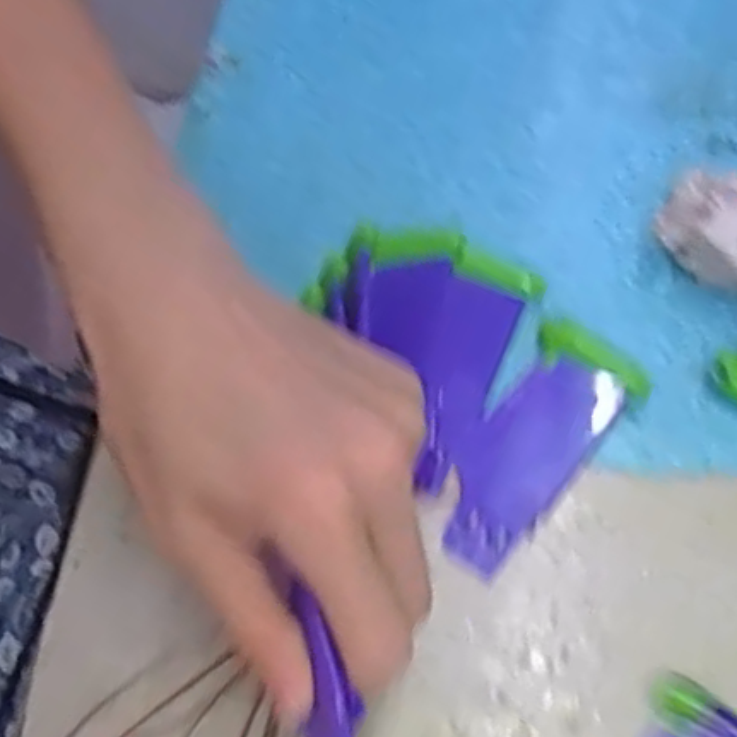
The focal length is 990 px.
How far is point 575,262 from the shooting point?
368 millimetres

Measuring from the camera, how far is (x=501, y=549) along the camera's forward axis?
0.321 m

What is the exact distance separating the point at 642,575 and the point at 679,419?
0.195 feet

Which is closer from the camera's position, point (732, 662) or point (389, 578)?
point (389, 578)

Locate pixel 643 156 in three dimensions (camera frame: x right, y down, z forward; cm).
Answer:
(10.6, -8.2, 38.1)

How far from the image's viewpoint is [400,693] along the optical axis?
30.7 centimetres

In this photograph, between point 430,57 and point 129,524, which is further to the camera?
point 430,57

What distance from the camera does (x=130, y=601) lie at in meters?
0.322

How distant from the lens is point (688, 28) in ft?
1.318

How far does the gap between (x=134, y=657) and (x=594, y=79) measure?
27.7 cm

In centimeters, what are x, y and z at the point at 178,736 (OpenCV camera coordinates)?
(-5.9, 11.4, 30.4)

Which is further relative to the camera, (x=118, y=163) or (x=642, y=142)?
(x=642, y=142)

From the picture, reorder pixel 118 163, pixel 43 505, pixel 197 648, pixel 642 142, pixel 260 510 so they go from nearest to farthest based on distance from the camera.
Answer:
1. pixel 260 510
2. pixel 118 163
3. pixel 197 648
4. pixel 642 142
5. pixel 43 505

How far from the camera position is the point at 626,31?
1.336ft

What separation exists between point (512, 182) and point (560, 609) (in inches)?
6.54

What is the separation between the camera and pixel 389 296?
34.9cm

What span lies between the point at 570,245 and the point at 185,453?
0.186m

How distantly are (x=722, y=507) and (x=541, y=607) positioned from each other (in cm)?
7.0

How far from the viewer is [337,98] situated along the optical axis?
1.314ft

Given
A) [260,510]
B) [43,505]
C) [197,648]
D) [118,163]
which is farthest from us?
[43,505]

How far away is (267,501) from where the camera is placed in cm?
24.0

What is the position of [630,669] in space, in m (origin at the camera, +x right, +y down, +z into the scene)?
(0.082, 0.094, 0.300)

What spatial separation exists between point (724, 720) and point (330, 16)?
0.309 meters
